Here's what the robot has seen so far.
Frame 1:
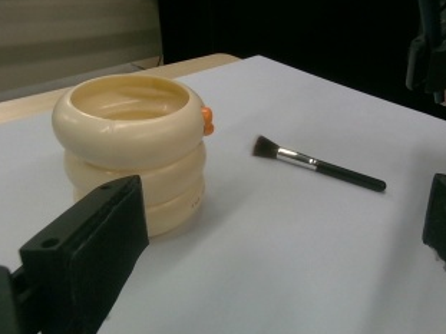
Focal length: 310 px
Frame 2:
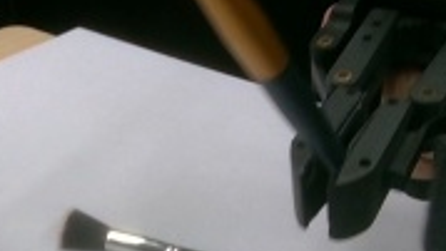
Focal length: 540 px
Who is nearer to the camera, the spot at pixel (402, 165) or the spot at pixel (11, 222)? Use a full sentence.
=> Of the spot at pixel (402, 165) and the spot at pixel (11, 222), the camera is closer to the spot at pixel (402, 165).
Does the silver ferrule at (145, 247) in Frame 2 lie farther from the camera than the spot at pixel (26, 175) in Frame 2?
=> No.
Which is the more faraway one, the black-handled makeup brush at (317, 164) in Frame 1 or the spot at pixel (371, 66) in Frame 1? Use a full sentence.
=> Checking the black-handled makeup brush at (317, 164) in Frame 1 against the spot at pixel (371, 66) in Frame 1, the farther from the camera turns out to be the spot at pixel (371, 66) in Frame 1.
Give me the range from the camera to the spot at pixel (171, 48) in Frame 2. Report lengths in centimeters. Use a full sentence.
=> The distance between the lens and the spot at pixel (171, 48) in Frame 2 is 120.5 cm.
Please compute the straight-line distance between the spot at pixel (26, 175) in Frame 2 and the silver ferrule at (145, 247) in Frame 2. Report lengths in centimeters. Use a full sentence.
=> As the crow flies, the spot at pixel (26, 175) in Frame 2 to the silver ferrule at (145, 247) in Frame 2 is 11.6 cm.
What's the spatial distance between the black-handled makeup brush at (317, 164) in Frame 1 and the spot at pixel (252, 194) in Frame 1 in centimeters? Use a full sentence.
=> Going straight from the black-handled makeup brush at (317, 164) in Frame 1 to the spot at pixel (252, 194) in Frame 1 covers 8.5 cm.
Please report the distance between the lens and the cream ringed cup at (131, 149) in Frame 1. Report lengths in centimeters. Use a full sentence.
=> The cream ringed cup at (131, 149) in Frame 1 lies at roughly 19.3 cm from the camera.
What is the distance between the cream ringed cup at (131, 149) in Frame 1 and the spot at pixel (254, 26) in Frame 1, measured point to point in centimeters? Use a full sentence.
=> The 3D distance between the cream ringed cup at (131, 149) in Frame 1 and the spot at pixel (254, 26) in Frame 1 comes to 121.0 cm.
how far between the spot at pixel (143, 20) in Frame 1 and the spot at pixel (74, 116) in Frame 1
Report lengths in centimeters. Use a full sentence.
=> The spot at pixel (143, 20) in Frame 1 and the spot at pixel (74, 116) in Frame 1 are 175.2 cm apart.
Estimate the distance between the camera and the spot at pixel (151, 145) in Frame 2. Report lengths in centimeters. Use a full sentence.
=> The distance between the lens and the spot at pixel (151, 145) in Frame 2 is 43.2 cm.
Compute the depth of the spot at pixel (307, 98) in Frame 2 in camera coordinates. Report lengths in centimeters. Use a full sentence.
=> The spot at pixel (307, 98) in Frame 2 is at a depth of 11.9 cm.
